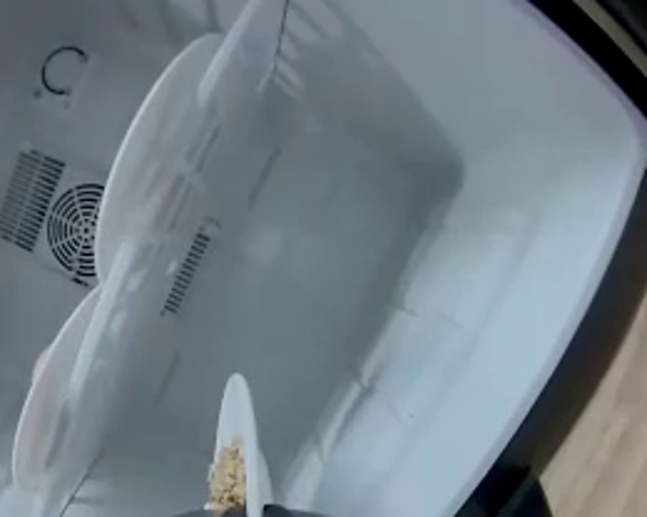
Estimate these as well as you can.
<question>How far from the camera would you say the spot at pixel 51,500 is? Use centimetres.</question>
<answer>Approximately 14.2 centimetres</answer>
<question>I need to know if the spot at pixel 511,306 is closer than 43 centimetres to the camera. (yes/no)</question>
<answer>Yes</answer>
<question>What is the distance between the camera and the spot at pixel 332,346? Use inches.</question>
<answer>Approximately 13.3 inches</answer>
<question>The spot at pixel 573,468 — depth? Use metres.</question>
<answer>Approximately 0.151 metres</answer>
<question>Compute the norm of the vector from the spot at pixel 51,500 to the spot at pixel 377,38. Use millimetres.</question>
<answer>Approximately 300 millimetres</answer>
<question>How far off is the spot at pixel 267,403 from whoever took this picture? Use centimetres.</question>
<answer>Approximately 33.1 centimetres</answer>
